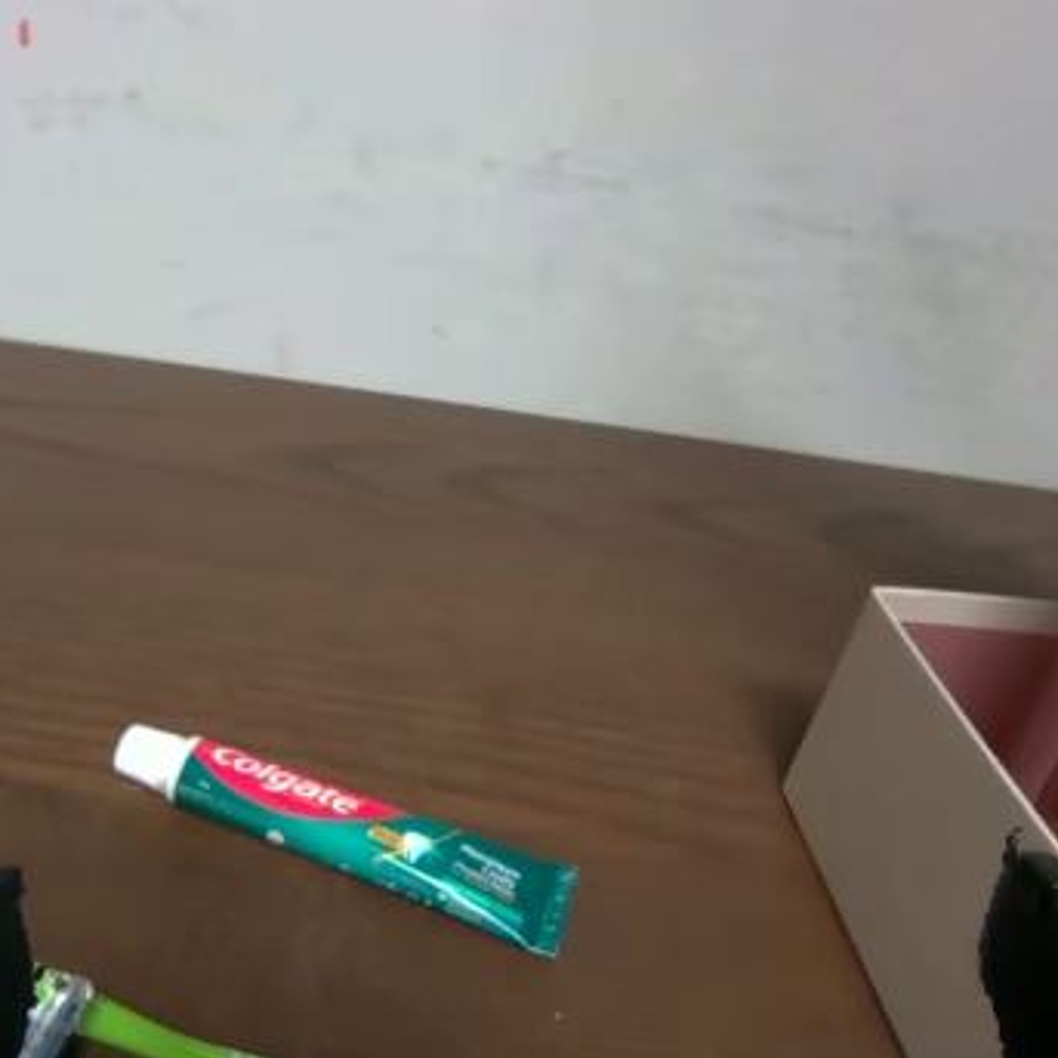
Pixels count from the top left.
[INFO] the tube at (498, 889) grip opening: 0.022 metres.
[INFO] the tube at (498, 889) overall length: 0.146 metres.
